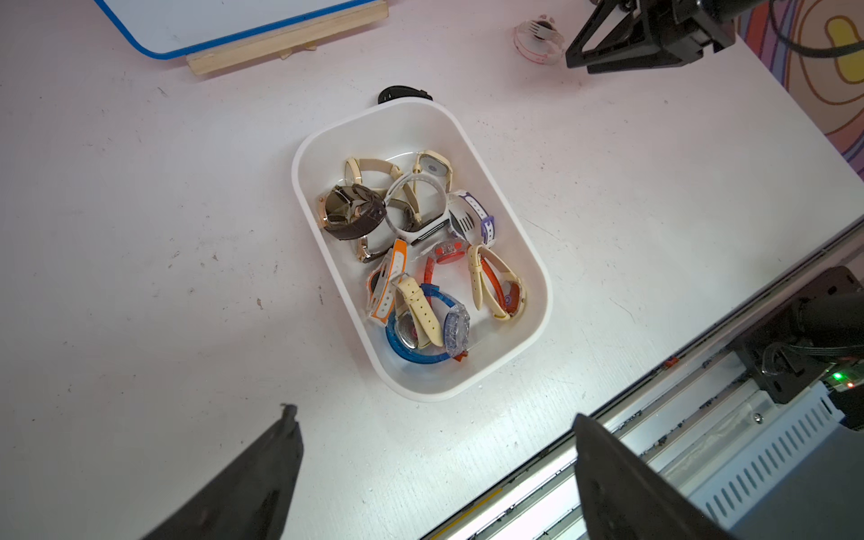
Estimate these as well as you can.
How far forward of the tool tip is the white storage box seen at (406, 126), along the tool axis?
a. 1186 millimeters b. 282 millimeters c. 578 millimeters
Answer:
b
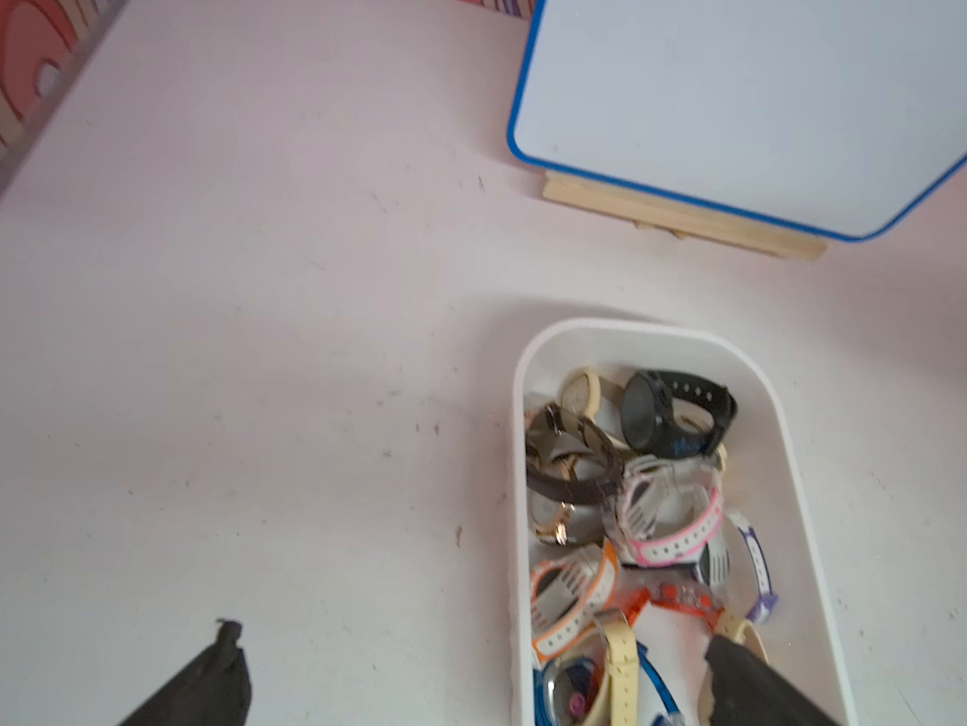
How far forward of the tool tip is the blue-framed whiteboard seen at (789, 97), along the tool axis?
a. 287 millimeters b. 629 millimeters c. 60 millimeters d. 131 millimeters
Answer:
a
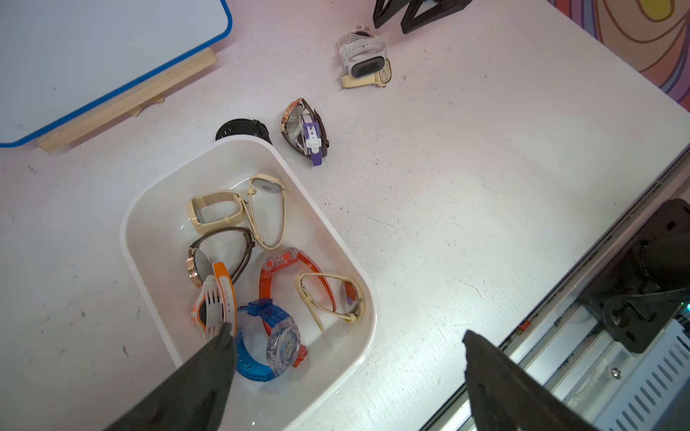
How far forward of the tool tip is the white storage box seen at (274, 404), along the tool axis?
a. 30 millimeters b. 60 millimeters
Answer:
b
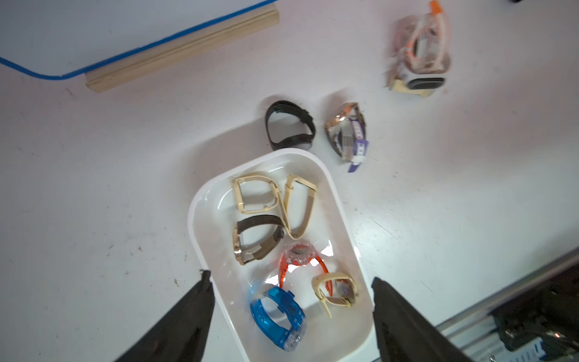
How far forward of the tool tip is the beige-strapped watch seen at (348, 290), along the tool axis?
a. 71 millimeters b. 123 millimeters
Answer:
b
